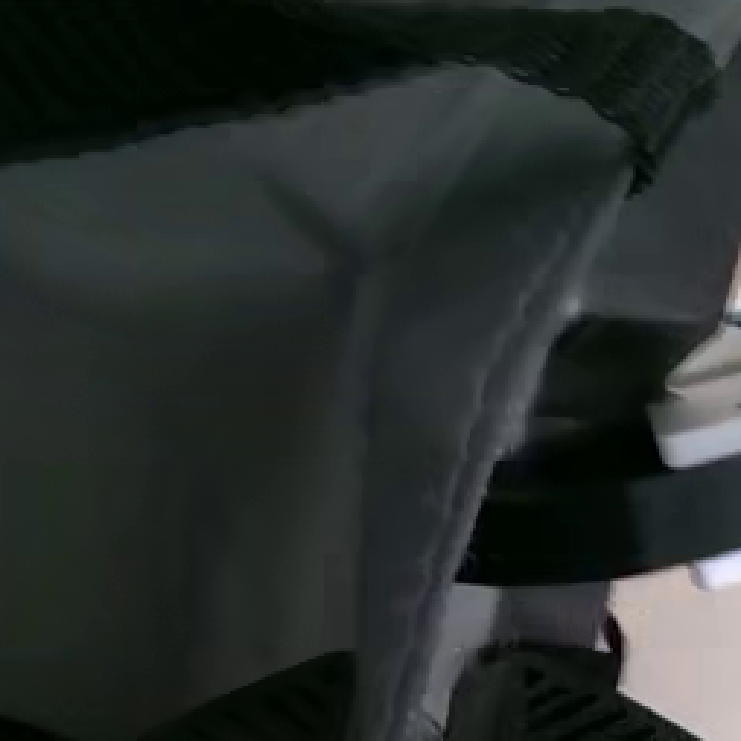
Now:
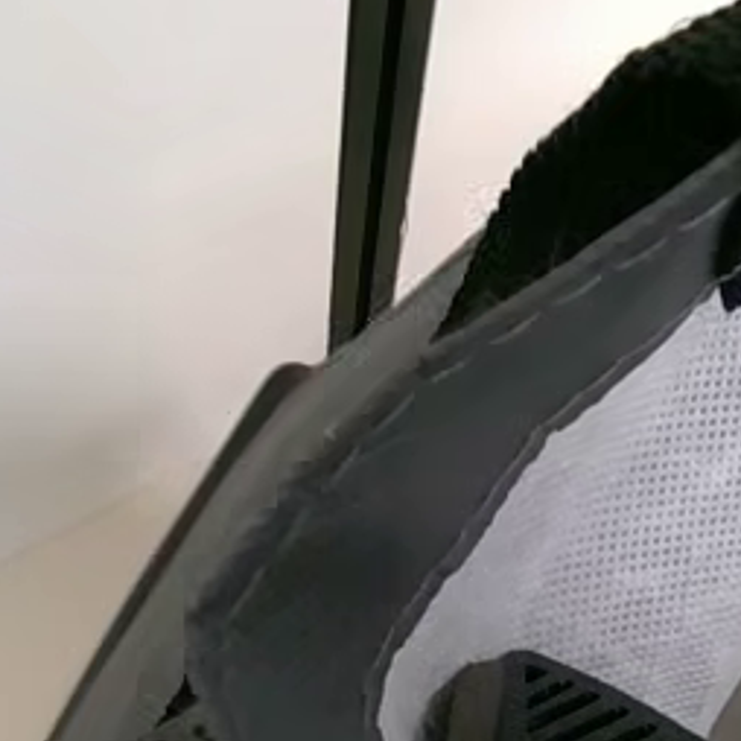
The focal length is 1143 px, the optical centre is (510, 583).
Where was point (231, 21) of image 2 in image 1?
out of view
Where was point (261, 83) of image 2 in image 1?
out of view
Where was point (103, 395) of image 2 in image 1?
out of view
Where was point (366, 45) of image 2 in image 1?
out of view
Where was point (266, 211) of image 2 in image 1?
out of view
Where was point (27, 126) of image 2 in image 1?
out of view
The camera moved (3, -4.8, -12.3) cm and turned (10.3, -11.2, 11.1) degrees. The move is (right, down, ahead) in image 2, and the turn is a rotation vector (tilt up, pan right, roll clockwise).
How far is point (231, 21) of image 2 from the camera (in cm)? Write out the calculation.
Same point in image 1: out of view, so can't triangulate
Estimated depth ≈ 38.3 cm
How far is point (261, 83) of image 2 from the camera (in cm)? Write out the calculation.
Same point in image 1: out of view, so can't triangulate
Estimated depth ≈ 41.1 cm
